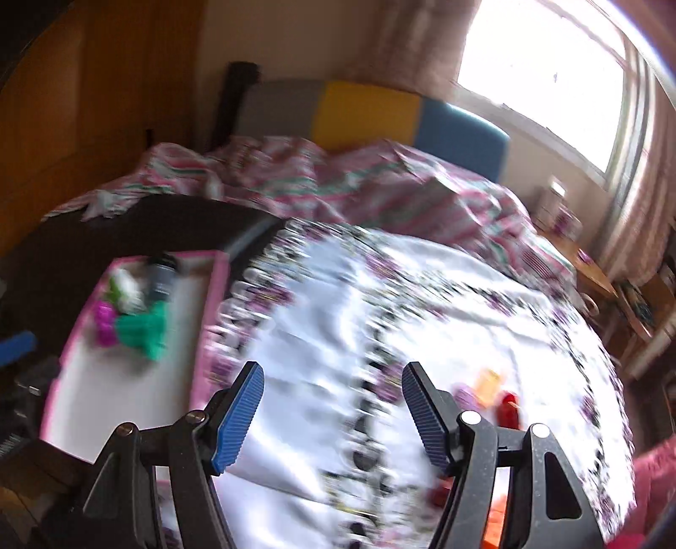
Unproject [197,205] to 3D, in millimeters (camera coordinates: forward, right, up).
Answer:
(527, -316, 210)

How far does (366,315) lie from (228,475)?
0.844 ft

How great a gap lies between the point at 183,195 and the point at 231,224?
239 millimetres

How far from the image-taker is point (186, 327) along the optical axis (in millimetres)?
276

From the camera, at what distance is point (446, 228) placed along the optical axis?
1.813 feet

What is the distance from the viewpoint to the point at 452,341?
1.108 feet

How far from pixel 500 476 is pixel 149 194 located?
36.77 inches

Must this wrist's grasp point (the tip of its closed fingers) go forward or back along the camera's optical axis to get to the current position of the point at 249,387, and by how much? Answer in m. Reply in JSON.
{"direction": "back", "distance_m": 0.030}

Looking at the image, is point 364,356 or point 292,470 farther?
point 364,356

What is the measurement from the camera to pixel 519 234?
51.0 cm

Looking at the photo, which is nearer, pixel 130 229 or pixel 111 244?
pixel 111 244

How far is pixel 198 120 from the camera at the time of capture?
45.36 inches

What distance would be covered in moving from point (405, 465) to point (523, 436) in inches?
7.32

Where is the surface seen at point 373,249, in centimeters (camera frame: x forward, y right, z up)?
(46.7, 7.5, 8.3)

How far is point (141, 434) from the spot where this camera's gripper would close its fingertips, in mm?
96

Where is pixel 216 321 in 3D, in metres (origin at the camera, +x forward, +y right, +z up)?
(0.294, -0.141, -0.032)

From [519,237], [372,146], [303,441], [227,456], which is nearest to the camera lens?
[227,456]

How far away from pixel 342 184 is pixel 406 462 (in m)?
0.680

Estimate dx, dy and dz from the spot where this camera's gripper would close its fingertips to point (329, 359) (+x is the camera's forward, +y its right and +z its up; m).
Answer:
(0.159, -0.005, -0.037)

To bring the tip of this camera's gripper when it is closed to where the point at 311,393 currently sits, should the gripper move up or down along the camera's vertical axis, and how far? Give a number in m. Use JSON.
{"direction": "down", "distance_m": 0.064}

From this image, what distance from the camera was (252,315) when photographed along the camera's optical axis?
31.1 cm

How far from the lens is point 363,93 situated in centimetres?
77.1

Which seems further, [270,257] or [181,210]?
[181,210]

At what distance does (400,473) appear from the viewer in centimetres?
19.9

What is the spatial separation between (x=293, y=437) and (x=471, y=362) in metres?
0.252

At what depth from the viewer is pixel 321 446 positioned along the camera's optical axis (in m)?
0.212

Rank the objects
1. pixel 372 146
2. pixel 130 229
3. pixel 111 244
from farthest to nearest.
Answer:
pixel 372 146, pixel 130 229, pixel 111 244
